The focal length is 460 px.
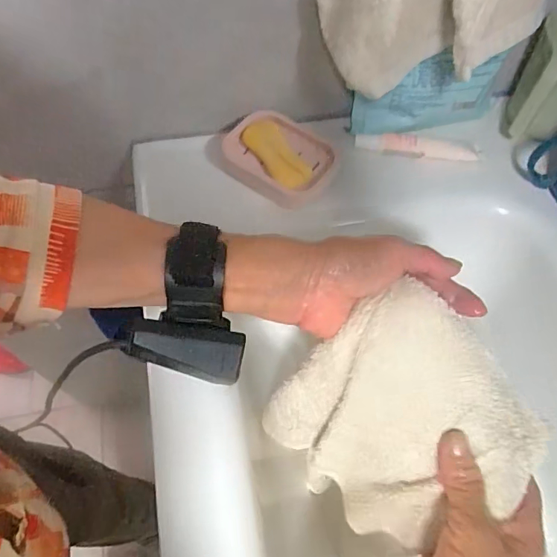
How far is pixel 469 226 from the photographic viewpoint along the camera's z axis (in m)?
0.472

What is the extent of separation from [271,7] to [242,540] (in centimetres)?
44.6

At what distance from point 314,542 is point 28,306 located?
1.027ft

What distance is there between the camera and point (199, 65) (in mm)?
441

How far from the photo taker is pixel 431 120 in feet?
1.605

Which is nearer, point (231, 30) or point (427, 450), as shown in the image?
point (427, 450)

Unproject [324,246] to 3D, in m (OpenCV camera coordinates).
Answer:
(0.029, -0.020, 0.295)

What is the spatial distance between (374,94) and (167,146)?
0.721 ft

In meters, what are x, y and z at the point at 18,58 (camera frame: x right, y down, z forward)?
(-0.226, -0.192, 0.400)

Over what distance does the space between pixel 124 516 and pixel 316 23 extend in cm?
74.1

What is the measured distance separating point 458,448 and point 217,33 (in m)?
0.395

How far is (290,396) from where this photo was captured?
13.47 inches

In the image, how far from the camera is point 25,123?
448 mm

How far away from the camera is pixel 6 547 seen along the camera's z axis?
0.217m

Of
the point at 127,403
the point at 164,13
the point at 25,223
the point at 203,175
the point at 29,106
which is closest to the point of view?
the point at 25,223

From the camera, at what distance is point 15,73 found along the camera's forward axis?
410 millimetres

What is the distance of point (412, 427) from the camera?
29.9 centimetres

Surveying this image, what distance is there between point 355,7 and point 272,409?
33.3 centimetres

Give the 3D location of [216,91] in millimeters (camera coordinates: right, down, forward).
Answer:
(-63, -189, 465)

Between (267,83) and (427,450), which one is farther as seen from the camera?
(267,83)

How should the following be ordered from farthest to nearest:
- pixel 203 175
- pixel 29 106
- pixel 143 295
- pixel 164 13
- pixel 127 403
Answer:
1. pixel 127 403
2. pixel 203 175
3. pixel 29 106
4. pixel 164 13
5. pixel 143 295

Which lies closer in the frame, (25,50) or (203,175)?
(25,50)

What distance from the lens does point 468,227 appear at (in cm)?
47.2
